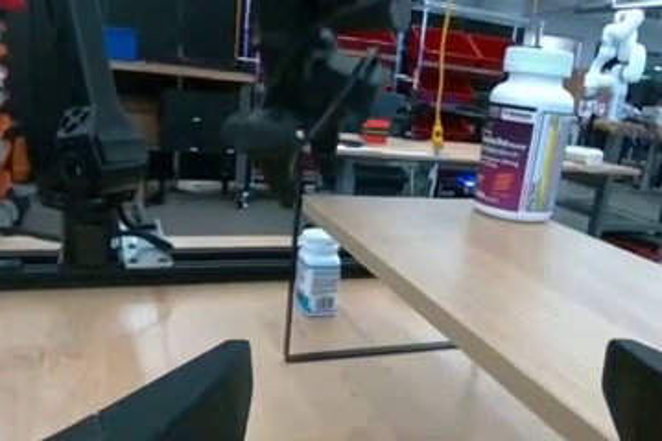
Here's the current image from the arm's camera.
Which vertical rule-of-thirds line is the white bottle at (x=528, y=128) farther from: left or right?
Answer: Left.
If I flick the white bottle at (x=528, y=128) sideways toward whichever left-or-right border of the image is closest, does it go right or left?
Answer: Right.
